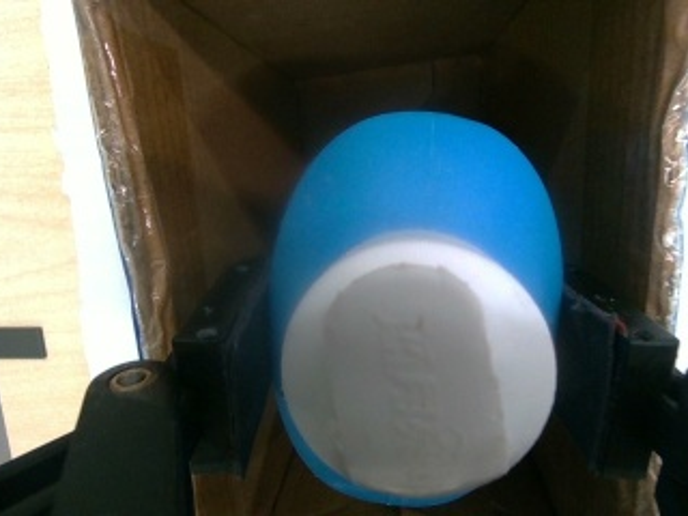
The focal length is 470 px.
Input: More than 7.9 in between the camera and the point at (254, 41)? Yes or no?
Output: no
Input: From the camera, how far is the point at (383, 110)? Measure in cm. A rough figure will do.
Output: about 24 cm
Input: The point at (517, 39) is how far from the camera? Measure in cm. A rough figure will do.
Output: about 16 cm
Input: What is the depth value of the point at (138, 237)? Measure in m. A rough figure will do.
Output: about 0.09 m
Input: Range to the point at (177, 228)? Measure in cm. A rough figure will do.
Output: about 10 cm
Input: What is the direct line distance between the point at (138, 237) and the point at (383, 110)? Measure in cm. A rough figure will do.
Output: about 18 cm
